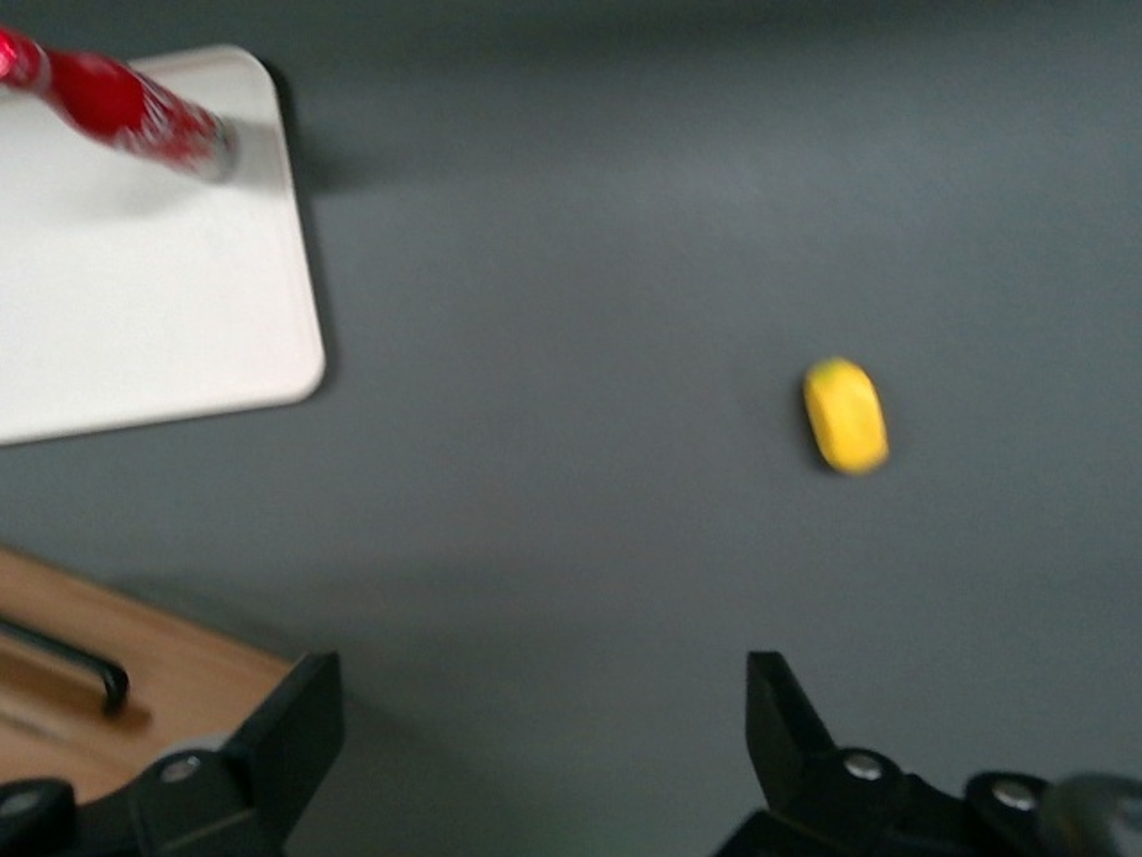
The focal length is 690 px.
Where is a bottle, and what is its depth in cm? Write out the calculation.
Location: (104, 99)
Opposite edges: (95, 140), (130, 69)
Size in pixels = sqrt((130 - 95)^2 + (140 - 69)^2) = 79 px
Real size: about 4.8 cm
Depth = focal length * real size / size in pixels = 690 * 4.8 / 79 = 41.9 cm
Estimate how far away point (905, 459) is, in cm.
53.1
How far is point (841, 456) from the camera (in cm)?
49.8
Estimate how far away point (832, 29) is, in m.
0.498
